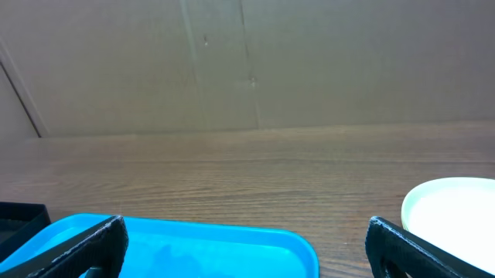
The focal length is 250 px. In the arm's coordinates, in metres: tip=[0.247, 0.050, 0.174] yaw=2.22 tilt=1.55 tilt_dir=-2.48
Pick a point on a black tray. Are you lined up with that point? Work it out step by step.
Black tray: at (14, 234)
Spot straight below the gripper: below the picture
Offset right in the picture ~ -0.354 m
Offset up in the picture ~ 0.182 m
Picture right, in the arm's axes = (cos(yaw), sin(yaw)) = (cos(2.22), sin(2.22)) = (-0.605, 0.797)
Picture up, in the arm's axes = (-sin(yaw), cos(yaw)) = (-0.797, -0.605)
Move = offset right * picture right + offset up * picture up = -0.354 * (-0.605, 0.797) + 0.182 * (-0.797, -0.605) = (0.069, -0.392) m
Goal = tip + move = (0.247, 0.050) + (0.069, -0.392) = (0.316, -0.342) m
Distance to move = sqrt(0.069**2 + (-0.392)**2) = 0.398 m
Lined up (within 0.02 m)? 0.398 >= 0.02, so no
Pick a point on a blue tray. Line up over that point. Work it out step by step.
Blue tray: at (178, 249)
Spot straight below the gripper: below the picture
Offset right in the picture ~ -0.120 m
Offset up in the picture ~ 0.160 m
Picture right, in the arm's axes = (cos(yaw), sin(yaw)) = (cos(2.22), sin(2.22)) = (-0.605, 0.797)
Picture up, in the arm's axes = (-sin(yaw), cos(yaw)) = (-0.797, -0.605)
Move = offset right * picture right + offset up * picture up = -0.120 * (-0.605, 0.797) + 0.160 * (-0.797, -0.605) = (-0.055, -0.192) m
Goal = tip + move = (0.247, 0.050) + (-0.055, -0.192) = (0.192, -0.142) m
Distance to move = sqrt((-0.055)**2 + (-0.192)**2) = 0.200 m
Lined up before moving (within 0.02 m)? 0.200 >= 0.02, so no
